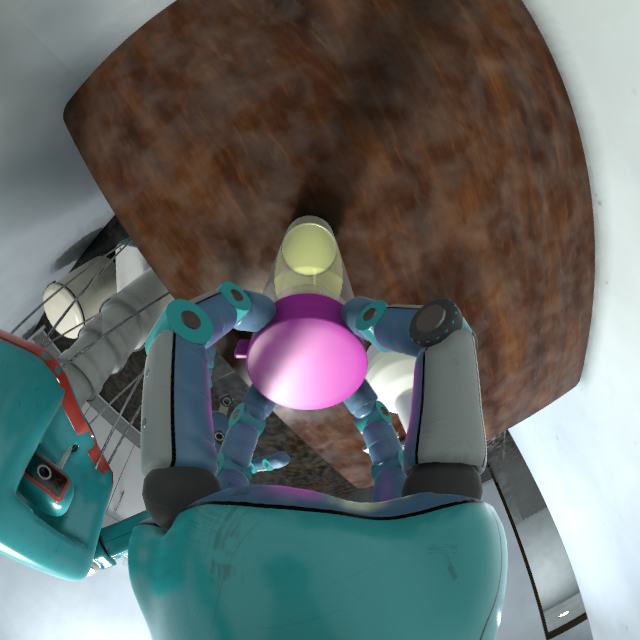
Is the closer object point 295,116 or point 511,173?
point 295,116

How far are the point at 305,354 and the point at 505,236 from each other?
354mm

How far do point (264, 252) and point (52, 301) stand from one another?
3.446 feet

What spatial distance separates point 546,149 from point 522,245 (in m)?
0.15

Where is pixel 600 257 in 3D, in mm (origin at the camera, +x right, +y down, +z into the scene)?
(511, -114, 311)

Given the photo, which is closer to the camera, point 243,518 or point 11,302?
point 243,518

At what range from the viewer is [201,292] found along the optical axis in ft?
1.13

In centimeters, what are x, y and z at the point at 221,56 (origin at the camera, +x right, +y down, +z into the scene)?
(-11.0, -29.4, 19.6)

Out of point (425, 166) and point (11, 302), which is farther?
point (11, 302)

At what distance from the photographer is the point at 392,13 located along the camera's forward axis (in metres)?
0.17

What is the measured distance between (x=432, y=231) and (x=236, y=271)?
0.25m

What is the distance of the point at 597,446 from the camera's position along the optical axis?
0.43m

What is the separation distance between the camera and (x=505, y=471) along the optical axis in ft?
7.55

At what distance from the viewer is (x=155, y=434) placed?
4.2 centimetres

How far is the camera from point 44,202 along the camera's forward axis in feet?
1.30

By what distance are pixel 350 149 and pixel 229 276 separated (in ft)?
0.69

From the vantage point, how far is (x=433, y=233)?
313mm

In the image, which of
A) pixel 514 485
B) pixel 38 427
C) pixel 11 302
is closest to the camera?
pixel 38 427

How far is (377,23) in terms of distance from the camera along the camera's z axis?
178 mm

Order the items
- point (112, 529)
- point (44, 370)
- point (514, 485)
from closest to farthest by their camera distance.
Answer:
1. point (44, 370)
2. point (112, 529)
3. point (514, 485)

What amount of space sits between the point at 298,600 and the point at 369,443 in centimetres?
10.4

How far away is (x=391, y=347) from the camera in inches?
3.30

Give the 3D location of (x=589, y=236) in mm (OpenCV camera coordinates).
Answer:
(465, -144, 302)
